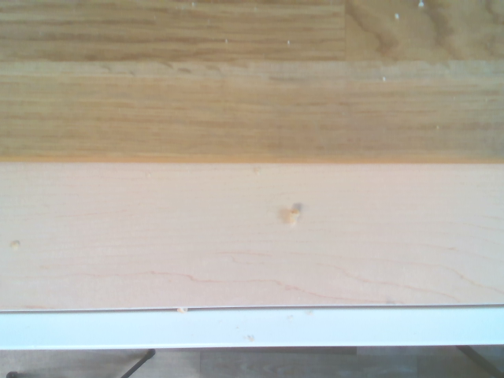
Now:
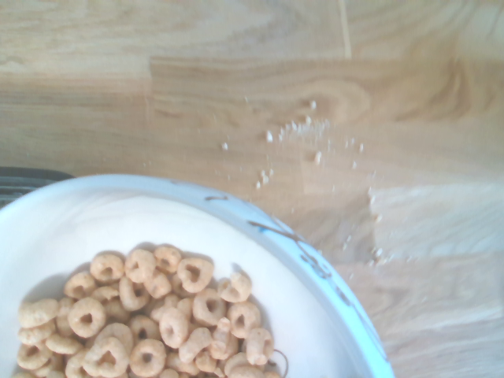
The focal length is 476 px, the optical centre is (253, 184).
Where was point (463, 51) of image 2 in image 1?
out of view
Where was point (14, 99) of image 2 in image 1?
out of view
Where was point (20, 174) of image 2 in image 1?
out of view
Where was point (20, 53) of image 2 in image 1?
out of view
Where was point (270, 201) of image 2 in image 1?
out of view
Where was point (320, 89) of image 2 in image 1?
out of view
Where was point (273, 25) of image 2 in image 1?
out of view
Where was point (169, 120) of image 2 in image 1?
out of view
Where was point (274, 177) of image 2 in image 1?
out of view
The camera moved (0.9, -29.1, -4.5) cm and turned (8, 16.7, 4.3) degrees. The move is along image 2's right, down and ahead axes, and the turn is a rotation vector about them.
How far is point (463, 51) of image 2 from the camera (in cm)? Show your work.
Match in image 1: out of view, so can't triangulate
Depth: about 39.3 cm
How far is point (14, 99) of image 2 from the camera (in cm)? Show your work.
Match in image 1: out of view, so can't triangulate
Depth: about 30.1 cm
